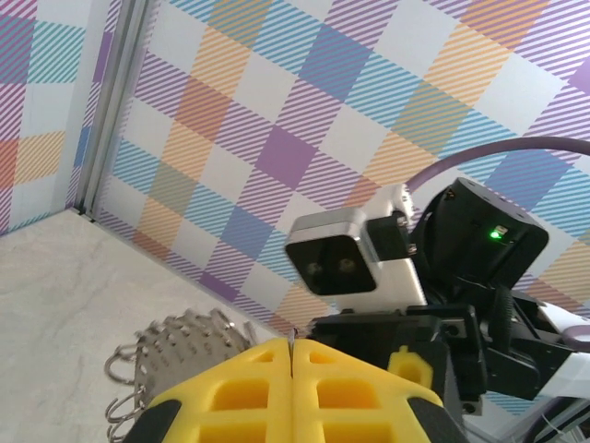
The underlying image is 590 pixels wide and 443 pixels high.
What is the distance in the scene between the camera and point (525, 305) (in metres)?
0.295

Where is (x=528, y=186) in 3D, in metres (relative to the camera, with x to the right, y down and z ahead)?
(0.381, -0.057, 0.572)

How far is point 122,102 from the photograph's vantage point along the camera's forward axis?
674mm

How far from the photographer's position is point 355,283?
19.0 centimetres

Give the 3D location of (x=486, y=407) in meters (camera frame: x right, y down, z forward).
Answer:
(0.402, 0.377, 0.732)

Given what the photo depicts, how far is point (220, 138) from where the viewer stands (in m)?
0.670

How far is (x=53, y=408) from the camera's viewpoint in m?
0.430

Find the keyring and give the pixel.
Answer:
[180, 346]

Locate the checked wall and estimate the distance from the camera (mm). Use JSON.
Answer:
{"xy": [277, 91], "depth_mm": 615}

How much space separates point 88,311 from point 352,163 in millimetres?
490

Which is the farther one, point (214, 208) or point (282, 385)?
point (214, 208)

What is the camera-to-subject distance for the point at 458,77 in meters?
0.541

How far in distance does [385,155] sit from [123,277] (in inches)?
19.93

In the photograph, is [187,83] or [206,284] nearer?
[187,83]

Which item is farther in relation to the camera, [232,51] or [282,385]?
[232,51]

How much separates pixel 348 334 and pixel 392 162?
1.519 ft

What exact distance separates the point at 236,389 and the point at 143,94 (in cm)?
71.3

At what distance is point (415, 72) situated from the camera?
55.2 cm

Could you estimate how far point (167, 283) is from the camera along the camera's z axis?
682 millimetres
